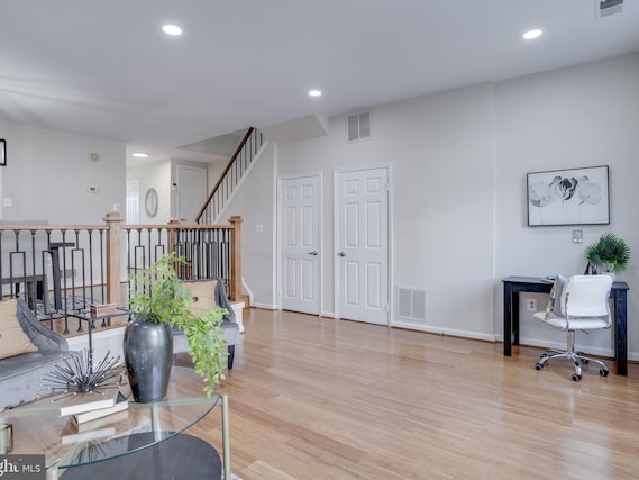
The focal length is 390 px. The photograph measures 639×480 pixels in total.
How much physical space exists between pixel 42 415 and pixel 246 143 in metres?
5.69

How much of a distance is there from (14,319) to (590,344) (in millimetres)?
4796

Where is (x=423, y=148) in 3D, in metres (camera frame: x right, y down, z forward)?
(1.27, -1.10, 4.74)

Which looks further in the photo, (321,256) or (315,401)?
(321,256)

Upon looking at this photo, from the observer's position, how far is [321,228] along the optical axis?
222 inches

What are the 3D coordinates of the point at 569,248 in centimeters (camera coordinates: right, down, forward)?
(249, 9, 387)

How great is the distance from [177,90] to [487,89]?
3.45 meters

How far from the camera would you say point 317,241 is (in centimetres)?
572

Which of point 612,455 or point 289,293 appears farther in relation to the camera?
point 289,293

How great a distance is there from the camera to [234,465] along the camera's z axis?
81.5 inches

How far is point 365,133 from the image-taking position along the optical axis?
5.22m

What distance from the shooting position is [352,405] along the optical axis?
2.78 m

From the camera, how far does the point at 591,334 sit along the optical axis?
377cm

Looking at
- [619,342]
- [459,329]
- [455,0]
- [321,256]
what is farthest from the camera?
[321,256]

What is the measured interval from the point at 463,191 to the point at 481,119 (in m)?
0.81

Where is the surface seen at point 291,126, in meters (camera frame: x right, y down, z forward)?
(-0.40, -1.63, 5.68)

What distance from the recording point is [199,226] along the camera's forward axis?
451cm

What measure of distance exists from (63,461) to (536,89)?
187 inches

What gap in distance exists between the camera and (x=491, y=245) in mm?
4281

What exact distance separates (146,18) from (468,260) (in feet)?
12.5

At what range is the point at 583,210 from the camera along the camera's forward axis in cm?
378

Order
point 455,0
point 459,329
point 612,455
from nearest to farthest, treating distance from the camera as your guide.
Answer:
point 612,455 < point 455,0 < point 459,329

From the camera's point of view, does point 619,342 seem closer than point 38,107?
Yes
